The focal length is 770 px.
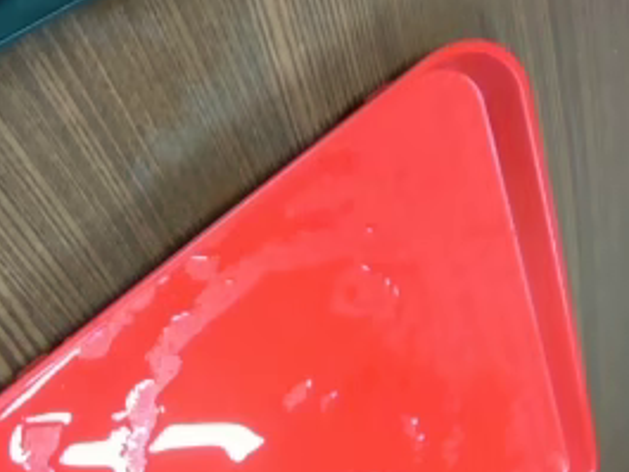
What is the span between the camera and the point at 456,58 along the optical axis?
1.040ft

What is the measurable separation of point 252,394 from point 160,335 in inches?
2.44

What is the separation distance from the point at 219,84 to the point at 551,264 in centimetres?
22.4

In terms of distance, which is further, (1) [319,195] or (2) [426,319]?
(2) [426,319]

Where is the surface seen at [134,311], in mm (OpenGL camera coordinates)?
(-67, -29, -283)

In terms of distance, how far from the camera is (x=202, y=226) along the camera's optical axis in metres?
0.29

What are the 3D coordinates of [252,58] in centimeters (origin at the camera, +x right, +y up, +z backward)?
(-2.2, 6.2, -27.5)

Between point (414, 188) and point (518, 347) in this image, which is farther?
point (518, 347)

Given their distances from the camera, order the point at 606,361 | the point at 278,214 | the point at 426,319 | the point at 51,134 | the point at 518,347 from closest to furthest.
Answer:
the point at 51,134 < the point at 278,214 < the point at 426,319 < the point at 518,347 < the point at 606,361

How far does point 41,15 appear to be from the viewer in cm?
19.8

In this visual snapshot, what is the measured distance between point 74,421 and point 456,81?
20.8cm

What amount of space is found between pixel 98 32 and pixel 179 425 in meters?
0.16

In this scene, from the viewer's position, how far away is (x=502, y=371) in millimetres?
446

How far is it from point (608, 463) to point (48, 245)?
0.49 m

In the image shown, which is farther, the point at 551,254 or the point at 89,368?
the point at 551,254

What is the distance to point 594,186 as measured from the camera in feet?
1.42

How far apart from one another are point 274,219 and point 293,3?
0.08 metres

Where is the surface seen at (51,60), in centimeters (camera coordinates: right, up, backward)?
(-8.0, 5.3, -23.4)

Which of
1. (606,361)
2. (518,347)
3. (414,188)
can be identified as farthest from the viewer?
(606,361)

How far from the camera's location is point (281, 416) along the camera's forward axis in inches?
13.88

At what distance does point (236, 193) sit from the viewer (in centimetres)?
29.3

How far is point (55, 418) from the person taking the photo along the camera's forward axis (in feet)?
0.92

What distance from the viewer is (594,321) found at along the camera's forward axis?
1.608ft
